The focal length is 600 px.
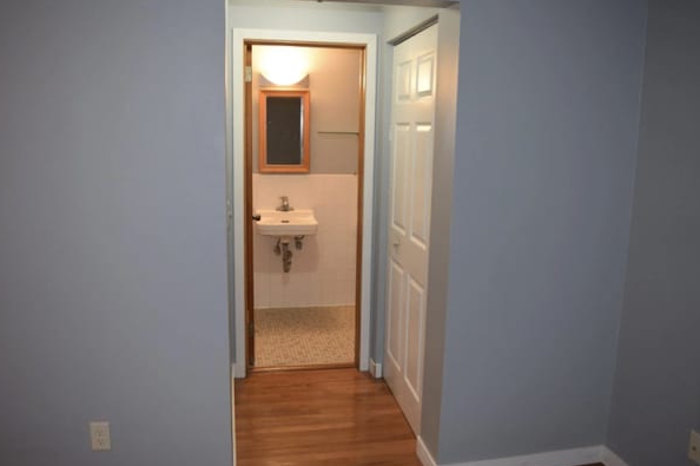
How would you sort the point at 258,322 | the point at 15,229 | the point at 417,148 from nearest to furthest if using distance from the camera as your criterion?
the point at 15,229 < the point at 417,148 < the point at 258,322

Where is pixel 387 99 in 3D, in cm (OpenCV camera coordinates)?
(22, -78, 352)

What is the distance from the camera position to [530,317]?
8.68ft

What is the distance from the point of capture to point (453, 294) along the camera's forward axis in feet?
8.34

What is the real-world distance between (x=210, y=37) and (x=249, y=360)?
90.0 inches

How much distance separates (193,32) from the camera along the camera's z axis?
2.17 metres

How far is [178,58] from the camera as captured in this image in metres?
2.18

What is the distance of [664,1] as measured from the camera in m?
2.42

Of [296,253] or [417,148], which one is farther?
[296,253]

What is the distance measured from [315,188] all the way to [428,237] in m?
2.19

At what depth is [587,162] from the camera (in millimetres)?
2583

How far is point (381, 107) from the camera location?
357 cm

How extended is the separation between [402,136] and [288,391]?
1.65 metres

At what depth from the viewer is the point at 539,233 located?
2585mm

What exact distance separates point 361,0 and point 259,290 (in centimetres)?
319

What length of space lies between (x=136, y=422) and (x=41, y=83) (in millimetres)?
1333

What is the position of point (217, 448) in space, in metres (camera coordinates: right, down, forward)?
(-0.54, 0.88, 2.45)

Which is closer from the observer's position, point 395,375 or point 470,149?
point 470,149

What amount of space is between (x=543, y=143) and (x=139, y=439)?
2052 millimetres

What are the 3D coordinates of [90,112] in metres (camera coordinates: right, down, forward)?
(-0.94, -0.43, 2.15)

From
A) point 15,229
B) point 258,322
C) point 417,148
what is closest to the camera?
point 15,229

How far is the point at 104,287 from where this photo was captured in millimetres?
2265

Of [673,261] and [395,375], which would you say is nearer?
[673,261]
